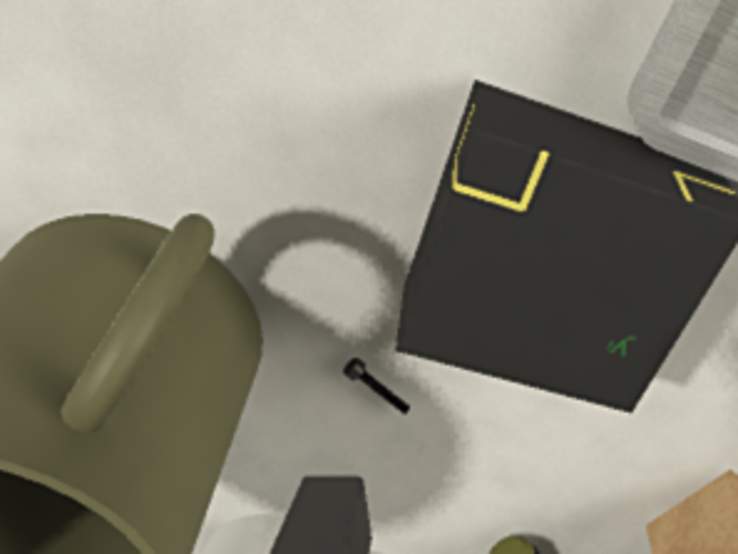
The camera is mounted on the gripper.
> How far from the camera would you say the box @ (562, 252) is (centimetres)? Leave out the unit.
19.9
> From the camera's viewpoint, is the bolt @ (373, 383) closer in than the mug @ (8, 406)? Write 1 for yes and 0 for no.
0
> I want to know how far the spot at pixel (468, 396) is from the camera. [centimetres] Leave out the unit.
27.6
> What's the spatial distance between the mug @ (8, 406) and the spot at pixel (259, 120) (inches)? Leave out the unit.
3.9
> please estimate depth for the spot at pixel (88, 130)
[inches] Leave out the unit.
9.4
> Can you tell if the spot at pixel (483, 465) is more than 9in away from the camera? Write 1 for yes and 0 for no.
1
